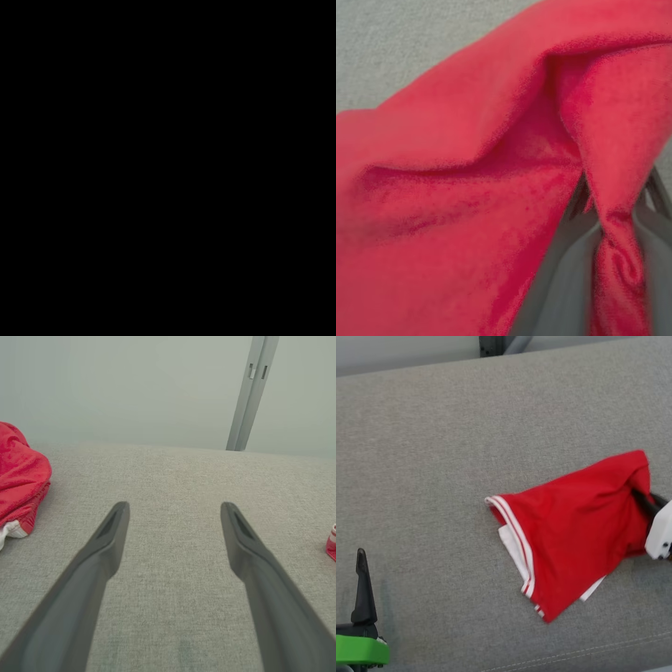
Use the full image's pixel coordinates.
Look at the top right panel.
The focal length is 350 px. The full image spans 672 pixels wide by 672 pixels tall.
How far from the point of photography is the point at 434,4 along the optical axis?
0.226 metres

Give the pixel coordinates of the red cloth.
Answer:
(468,220)

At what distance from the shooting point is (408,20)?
9.09 inches

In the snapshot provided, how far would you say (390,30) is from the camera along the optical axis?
0.234 meters

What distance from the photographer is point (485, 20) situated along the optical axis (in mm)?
199

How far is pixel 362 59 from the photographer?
0.773ft

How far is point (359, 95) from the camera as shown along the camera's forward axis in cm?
22.2

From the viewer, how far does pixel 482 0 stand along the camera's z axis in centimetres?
20.7
